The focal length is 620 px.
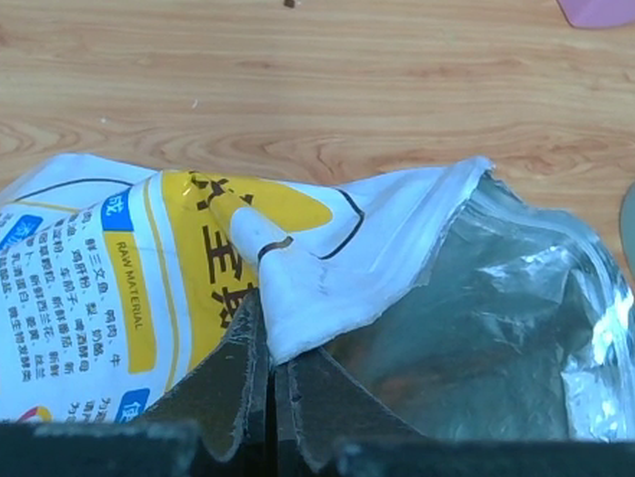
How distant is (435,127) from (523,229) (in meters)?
0.299

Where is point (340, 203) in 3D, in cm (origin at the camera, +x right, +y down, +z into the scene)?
(0.6, -0.9, 16.8)

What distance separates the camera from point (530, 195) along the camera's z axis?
0.487m

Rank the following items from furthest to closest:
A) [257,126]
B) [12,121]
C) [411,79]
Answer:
[411,79] > [257,126] > [12,121]

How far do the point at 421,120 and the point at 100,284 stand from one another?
362 millimetres

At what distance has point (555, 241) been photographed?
0.664 feet

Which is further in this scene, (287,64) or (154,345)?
(287,64)

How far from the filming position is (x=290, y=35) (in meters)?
0.476

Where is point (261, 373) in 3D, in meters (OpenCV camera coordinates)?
(-0.009, 0.022, 0.102)

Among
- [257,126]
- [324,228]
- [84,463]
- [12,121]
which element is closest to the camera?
[84,463]

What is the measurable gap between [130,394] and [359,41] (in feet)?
1.298

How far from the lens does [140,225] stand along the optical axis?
0.544 feet

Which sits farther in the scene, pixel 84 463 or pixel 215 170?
pixel 215 170

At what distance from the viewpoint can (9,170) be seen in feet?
1.267

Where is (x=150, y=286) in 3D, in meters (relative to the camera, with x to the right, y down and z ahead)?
(-0.045, 0.013, 0.163)

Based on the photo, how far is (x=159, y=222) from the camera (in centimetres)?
16.5

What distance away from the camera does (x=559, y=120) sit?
51.9 cm

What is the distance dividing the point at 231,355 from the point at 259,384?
1.3 cm

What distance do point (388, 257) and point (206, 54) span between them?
13.66 inches

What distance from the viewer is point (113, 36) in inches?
17.15

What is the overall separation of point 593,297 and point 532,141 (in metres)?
0.321

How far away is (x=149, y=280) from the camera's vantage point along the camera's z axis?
0.536 ft
